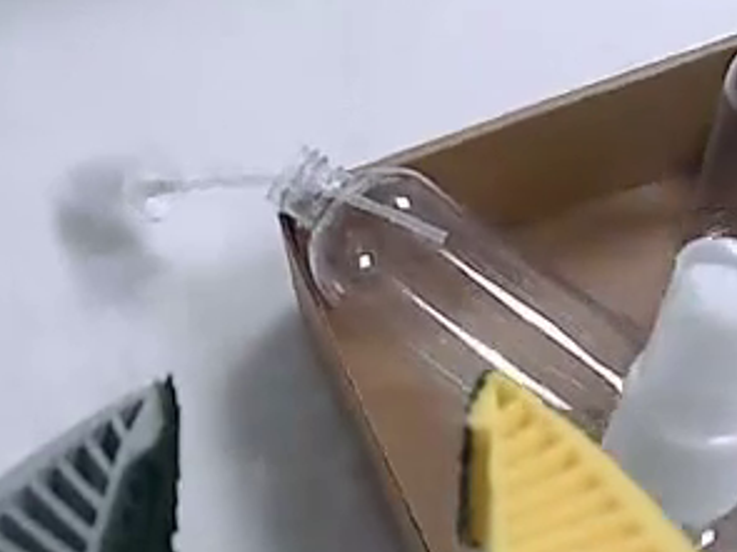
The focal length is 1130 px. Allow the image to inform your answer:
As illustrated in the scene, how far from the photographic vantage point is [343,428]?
0.33 metres

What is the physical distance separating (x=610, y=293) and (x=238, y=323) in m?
0.12

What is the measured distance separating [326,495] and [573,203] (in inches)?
4.96

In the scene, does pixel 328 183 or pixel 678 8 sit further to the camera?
pixel 678 8

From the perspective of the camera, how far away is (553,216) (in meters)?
0.37

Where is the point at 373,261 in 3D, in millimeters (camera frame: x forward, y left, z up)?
(307, -1, 4)

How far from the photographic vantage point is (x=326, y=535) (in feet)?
1.03

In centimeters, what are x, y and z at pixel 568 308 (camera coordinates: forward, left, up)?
(35.0, -6.0, -0.9)

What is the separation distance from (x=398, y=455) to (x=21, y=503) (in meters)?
0.23

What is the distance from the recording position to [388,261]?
12.19 inches

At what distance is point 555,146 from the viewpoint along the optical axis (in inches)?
13.72

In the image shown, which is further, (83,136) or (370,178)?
(83,136)

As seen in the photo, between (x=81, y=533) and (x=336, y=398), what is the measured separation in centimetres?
23.7

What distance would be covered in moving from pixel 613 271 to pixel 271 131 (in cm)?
12.7

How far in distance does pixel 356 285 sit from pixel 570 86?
13.4cm

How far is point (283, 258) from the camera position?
368mm

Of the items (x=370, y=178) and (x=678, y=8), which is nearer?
(x=370, y=178)

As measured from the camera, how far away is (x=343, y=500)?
0.32 meters

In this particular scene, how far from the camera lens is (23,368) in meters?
0.35

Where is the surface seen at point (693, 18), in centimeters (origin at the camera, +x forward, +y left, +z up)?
(41.0, -11.6, 9.2)

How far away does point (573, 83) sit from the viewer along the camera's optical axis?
1.308 feet
